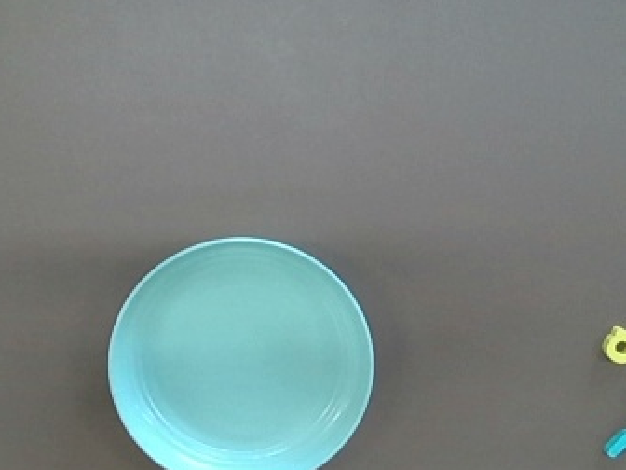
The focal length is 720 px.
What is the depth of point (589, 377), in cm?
56.6
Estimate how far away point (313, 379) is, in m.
0.560
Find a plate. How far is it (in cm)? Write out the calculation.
Pixel: (239, 347)
Opposite edges: (149, 456), (333, 272)
Size in pixels = sqrt((333 - 149)^2 + (456 - 272)^2) = 260 px
Physical size: about 19.8 cm
Distance = focal length * physical size / size in pixels = 720 * 19.8 / 260 = 54.8 cm
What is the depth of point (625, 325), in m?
0.558
